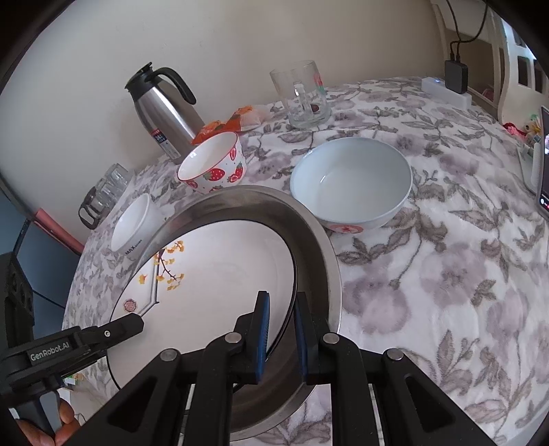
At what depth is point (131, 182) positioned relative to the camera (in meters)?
0.585

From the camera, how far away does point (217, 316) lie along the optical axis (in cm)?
16.9

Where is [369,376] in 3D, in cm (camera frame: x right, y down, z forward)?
(3.4, 5.1, 6.2)

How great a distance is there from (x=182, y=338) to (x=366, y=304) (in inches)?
6.70

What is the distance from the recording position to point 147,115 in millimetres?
358

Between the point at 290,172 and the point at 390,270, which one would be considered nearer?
the point at 390,270

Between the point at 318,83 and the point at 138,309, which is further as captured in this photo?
the point at 318,83

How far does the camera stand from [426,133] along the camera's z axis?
22.7 centimetres

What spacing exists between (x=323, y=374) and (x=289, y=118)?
390 mm

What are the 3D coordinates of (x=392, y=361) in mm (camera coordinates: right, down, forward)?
(42, 44, 61)

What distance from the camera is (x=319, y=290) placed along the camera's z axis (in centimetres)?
13.3

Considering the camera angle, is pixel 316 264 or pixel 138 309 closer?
pixel 316 264

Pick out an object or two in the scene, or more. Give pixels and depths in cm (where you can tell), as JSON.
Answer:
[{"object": "steel thermos", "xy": [164, 113], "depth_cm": 36.5}, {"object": "square white MAX bowl", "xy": [134, 223]}, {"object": "steel basin", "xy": [308, 233], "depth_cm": 15.3}, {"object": "glass mug", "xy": [304, 94]}, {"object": "yellow-leaf branch", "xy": [166, 262], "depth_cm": 21.0}, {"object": "charger", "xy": [454, 77]}]

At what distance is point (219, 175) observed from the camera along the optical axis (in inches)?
10.82

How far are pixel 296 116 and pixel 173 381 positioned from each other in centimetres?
38.6

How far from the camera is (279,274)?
0.156 metres

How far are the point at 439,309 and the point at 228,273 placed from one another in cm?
18.8

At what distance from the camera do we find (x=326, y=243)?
14.2 centimetres
